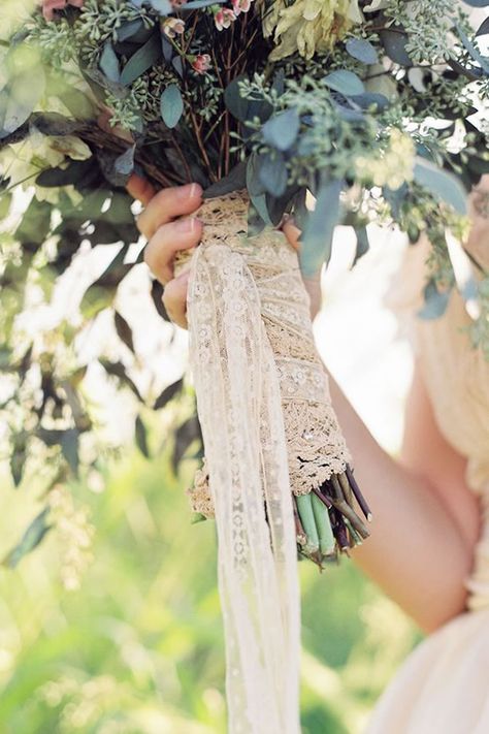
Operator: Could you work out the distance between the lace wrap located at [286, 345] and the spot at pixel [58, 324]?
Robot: Roughly 8 in.
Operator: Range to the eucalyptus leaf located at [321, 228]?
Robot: 25 in.
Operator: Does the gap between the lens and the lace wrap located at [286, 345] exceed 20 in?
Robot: Yes.
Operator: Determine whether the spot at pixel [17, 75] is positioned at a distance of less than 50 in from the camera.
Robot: Yes.
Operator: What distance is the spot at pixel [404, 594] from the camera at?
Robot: Roughly 37 in.
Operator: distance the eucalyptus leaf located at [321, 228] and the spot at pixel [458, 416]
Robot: I'd say 16 in.
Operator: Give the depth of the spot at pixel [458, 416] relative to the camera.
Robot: It's roughly 40 in from the lens.
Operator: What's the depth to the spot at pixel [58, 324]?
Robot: Approximately 35 in.
